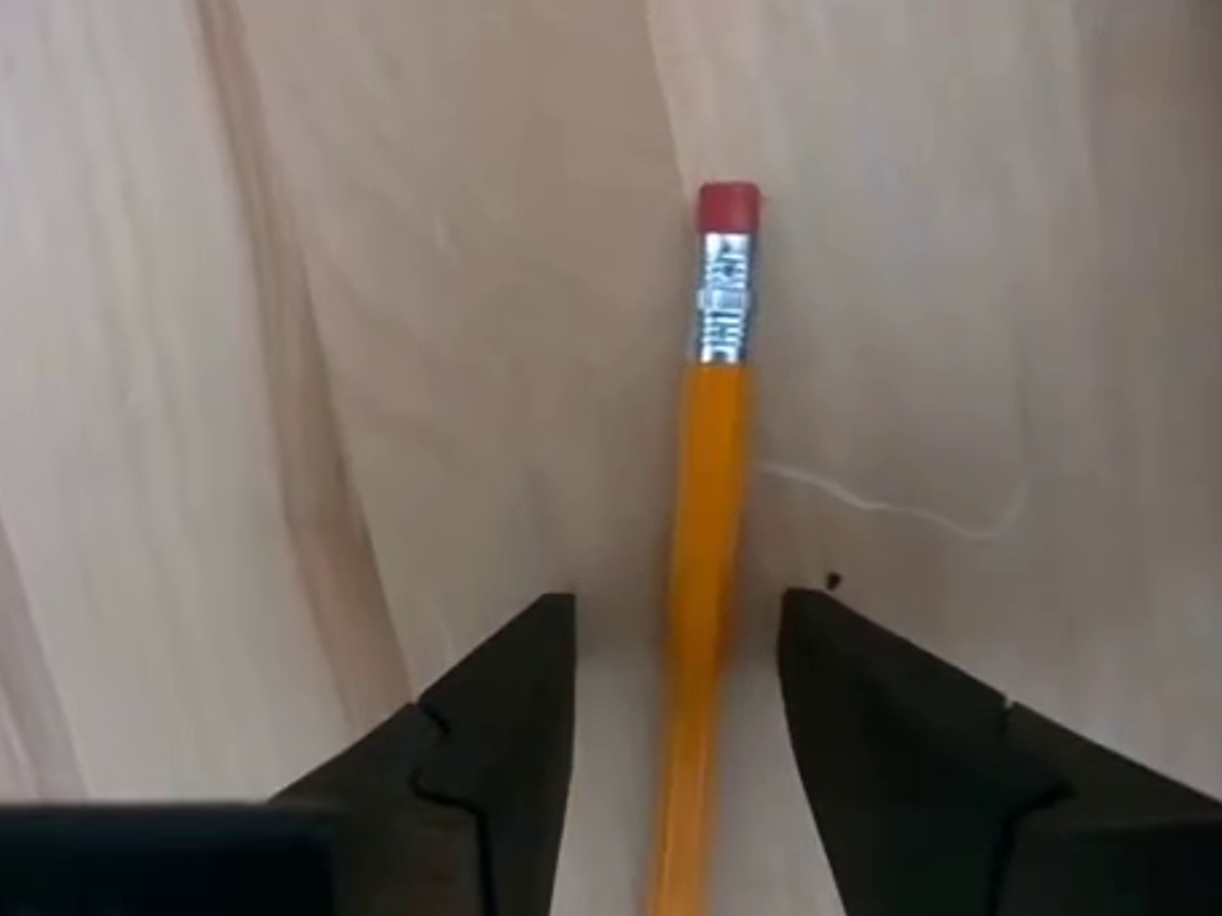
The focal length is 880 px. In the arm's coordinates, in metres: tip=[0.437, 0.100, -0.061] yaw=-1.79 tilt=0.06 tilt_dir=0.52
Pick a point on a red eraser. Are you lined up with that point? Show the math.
Red eraser: pixel (729, 208)
Going straight down, the gripper lands at: (674, 629)
Offset right in the image ≈ 0.004 m
Offset up in the image ≈ 0.050 m
Image right, in the arm's axes = (cos(yaw), sin(yaw)) = (cos(-1.79), sin(-1.79)) = (-0.217, -0.976)
Image up, in the arm's axes = (-sin(yaw), cos(yaw)) = (0.976, -0.217)
Move = offset right × image right + offset up × image up = 0.004 × (-0.217, -0.976) + 0.050 × (0.976, -0.217) = (0.048, -0.015) m
Target = tip + move = (0.437, 0.100) + (0.048, -0.015) = (0.485, 0.085) m
Length of the move = √(0.048² + (-0.015)²) = 0.050 m
Lined up (within 0.02 m)? 0.050 ≥ 0.02, so no
